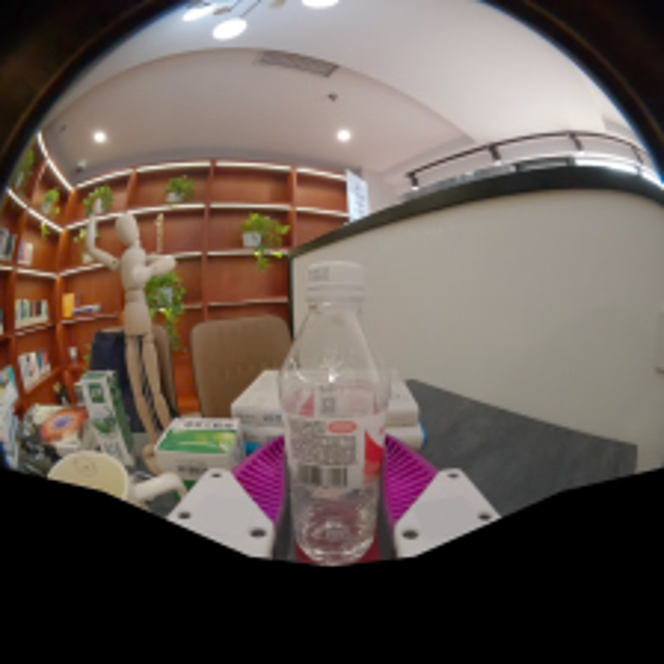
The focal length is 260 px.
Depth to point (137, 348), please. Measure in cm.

About 24.5 cm

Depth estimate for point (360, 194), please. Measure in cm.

About 84.3 cm

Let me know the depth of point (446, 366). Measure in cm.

About 50.9 cm

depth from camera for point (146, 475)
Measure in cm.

About 22.1 cm

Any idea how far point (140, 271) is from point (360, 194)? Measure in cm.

About 81.4 cm

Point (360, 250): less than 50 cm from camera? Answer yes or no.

No

